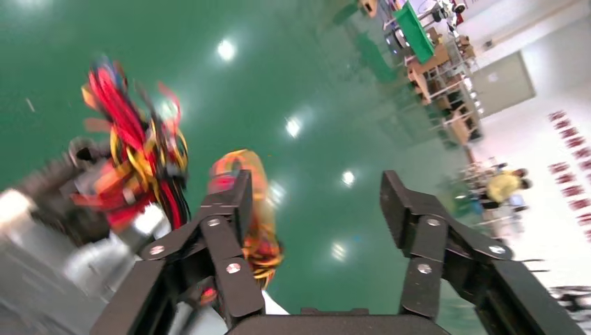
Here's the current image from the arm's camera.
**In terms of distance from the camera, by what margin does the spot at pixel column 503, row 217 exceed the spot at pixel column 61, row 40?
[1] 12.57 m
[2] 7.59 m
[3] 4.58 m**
[3] 4.58 m

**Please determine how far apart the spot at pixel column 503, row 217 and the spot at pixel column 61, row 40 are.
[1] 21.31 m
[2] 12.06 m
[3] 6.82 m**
[3] 6.82 m

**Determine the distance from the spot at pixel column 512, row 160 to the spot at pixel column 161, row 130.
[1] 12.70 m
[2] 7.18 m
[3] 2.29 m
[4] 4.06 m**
[2] 7.18 m

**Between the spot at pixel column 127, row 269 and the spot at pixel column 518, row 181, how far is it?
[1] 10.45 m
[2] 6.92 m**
[2] 6.92 m

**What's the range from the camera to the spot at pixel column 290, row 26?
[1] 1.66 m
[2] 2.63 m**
[2] 2.63 m

